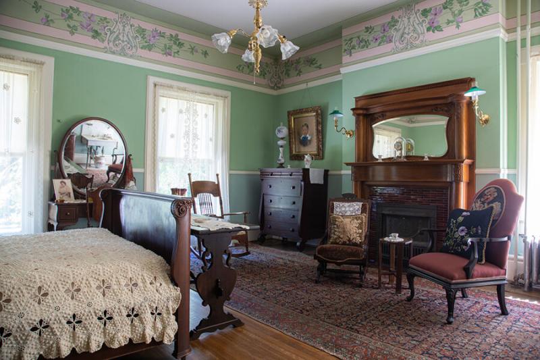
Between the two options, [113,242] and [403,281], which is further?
[403,281]

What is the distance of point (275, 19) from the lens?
18.4 feet

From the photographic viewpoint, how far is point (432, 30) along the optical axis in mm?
4785

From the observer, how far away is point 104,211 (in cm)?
354

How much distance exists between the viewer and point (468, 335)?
281 centimetres

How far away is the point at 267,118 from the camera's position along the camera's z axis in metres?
7.29

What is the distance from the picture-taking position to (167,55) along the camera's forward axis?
5.81m

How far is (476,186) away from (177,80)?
457 cm

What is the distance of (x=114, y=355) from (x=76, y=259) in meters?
0.61

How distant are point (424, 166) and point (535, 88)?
4.79ft

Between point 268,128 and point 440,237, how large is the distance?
3890 millimetres

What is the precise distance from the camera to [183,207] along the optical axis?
2320 mm

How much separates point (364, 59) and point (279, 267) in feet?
10.8

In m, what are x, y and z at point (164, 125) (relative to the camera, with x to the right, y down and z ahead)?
(-1.67, -0.85, 5.80)

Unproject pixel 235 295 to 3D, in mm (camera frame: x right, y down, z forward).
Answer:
(-345, 1169, 3723)

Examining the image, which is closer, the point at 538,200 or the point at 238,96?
the point at 538,200

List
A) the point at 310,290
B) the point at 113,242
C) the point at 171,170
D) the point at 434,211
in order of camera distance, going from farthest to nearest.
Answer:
the point at 171,170 → the point at 434,211 → the point at 310,290 → the point at 113,242

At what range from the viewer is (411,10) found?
16.4 feet

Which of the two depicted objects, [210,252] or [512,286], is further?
[512,286]

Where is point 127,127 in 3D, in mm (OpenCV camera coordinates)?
(-2090, -765, 5406)

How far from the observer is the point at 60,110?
4.81 meters

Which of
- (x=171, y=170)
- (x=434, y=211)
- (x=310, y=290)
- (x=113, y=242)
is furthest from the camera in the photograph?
(x=171, y=170)

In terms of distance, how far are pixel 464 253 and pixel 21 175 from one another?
508cm
